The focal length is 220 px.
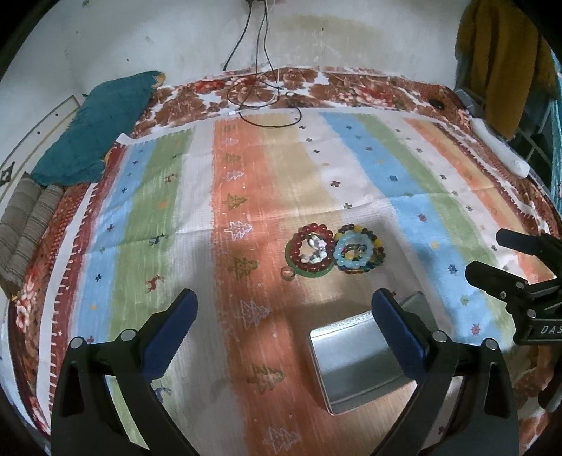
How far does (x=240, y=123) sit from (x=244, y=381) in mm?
587

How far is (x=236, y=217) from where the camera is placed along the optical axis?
0.347m

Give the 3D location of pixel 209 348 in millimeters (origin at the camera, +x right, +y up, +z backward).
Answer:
(-90, -140, -221)

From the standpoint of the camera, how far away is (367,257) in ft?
1.007

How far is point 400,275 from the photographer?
0.945ft

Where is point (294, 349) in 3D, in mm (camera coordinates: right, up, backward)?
(12, -139, -228)

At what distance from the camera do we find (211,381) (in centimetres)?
19.6

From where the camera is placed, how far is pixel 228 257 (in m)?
0.302

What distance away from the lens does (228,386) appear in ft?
0.635

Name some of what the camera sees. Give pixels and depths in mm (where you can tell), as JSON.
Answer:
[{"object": "green bangle", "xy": [313, 275]}, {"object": "pale blue bead bracelet", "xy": [353, 251]}, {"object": "open metal tin", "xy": [355, 365], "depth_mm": 213}, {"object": "floral sheet", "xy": [351, 88], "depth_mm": 723}]

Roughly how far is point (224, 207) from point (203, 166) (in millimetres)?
143

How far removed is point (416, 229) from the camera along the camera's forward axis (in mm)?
339

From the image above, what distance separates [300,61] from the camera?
2.439 feet

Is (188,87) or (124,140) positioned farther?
(188,87)

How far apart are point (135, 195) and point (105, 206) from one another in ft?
0.301

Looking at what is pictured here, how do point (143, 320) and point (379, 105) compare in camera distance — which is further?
point (379, 105)

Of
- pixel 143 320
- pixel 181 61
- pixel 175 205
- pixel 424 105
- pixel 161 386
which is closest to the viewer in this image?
pixel 161 386

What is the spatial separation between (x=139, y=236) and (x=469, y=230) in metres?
0.654
